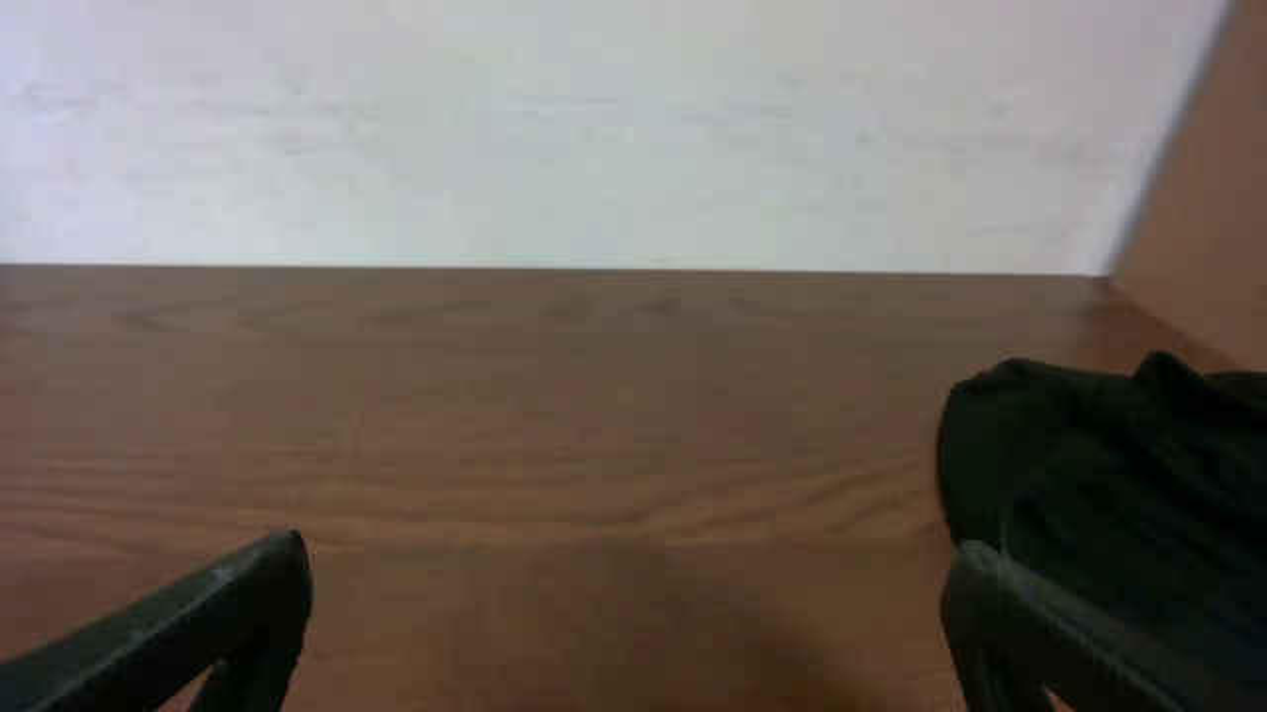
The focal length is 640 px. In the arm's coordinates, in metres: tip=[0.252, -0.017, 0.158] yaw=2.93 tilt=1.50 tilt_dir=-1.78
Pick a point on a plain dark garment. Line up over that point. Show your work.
Plain dark garment: pixel (1119, 475)
Going straight down, the gripper lands: below the picture
Offset right in the picture: about 0.250 m
Offset up in the picture: about 0.192 m
Picture right, in the arm's axes = (cos(yaw), sin(yaw)) = (cos(2.93), sin(2.93)) = (-0.978, 0.210)
Picture up, in the arm's axes = (-sin(yaw), cos(yaw)) = (-0.210, -0.978)
Move = offset right * picture right + offset up * picture up = 0.250 * (-0.978, 0.210) + 0.192 * (-0.210, -0.978) = (-0.285, -0.135) m
Goal = tip + move = (0.252, -0.017) + (-0.285, -0.135) = (-0.033, -0.152) m
Length of the move = sqrt((-0.285)^2 + (-0.135)^2) = 0.315 m
Lined up before the move (within 0.02 m)? 0.315 >= 0.02, so no
